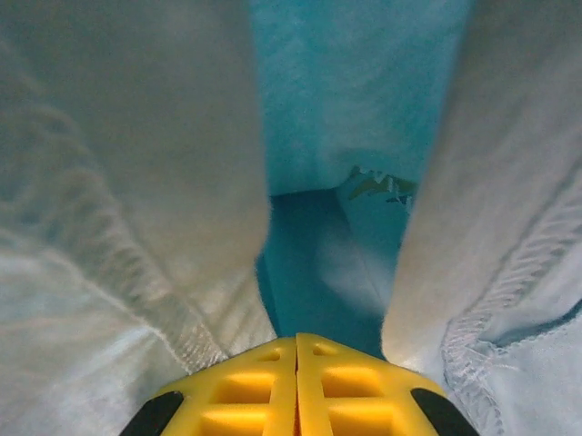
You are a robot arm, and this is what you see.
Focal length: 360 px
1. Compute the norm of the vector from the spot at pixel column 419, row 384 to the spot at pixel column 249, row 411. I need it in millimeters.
31
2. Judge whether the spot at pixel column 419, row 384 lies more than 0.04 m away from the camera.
Yes.
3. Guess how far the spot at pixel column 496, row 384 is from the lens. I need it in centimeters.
11.7
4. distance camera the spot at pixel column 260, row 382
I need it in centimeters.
7.1
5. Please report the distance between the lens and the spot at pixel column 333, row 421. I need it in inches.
2.3
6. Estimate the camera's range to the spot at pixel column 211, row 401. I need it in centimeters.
6.4
